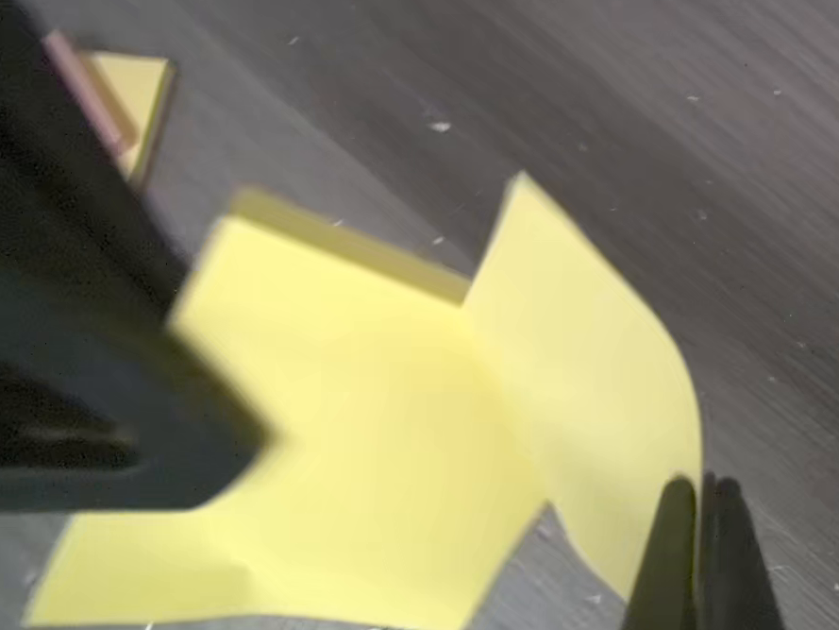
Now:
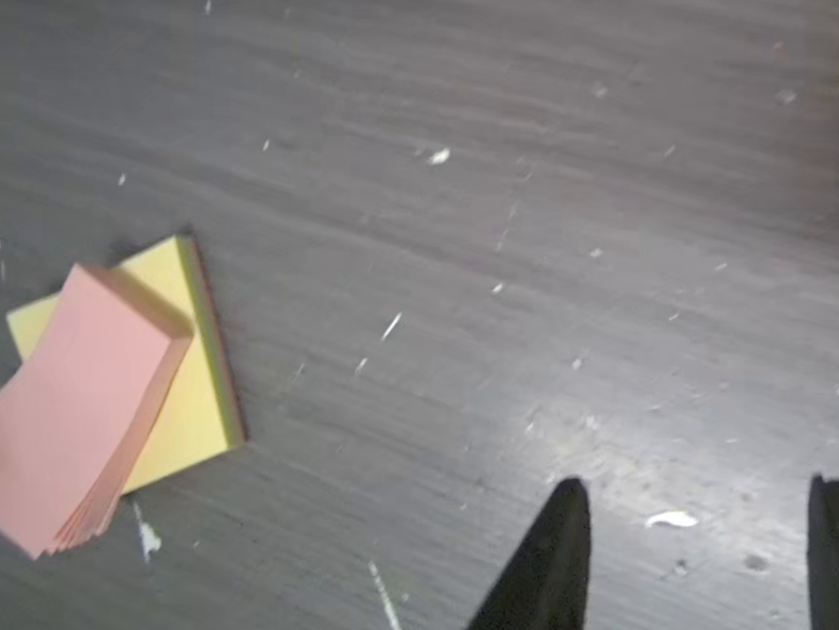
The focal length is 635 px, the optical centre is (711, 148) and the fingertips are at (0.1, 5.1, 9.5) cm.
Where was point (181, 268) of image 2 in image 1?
[156, 88]
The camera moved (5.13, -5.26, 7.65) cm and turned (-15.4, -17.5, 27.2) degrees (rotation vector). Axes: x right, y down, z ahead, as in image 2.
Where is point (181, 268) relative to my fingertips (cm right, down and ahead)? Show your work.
In image 1: (156, 88)
Lens distortion: small
With the camera's turn undone = (156, 88) rotated by (15.4, 17.5, -27.2) degrees = (416, 122)
Parallax in x = 416 - 181 = 235 px
Pixels from centre = 416 - 711 = -295 px
Depth = (focal length * move right - pixels from centre * move ahead) / parallax = (635 * 5.13 - (-295) * 7.65) / 235 = (3257.55 - (-2256.75)) / 235 = 5514.3 / 235 = 23.5 cm
Right of the camera: about -19.6 cm
Down from the camera: about 4.1 cm
From the fingertips = (right, down, depth) - fingertips = (-19.6, 4.1, 23.5) - (0.1, 5.1, 9.5) = (-19.7, -1.0, 14.0) cm
If I closed now, would that point be between the fingertips? no
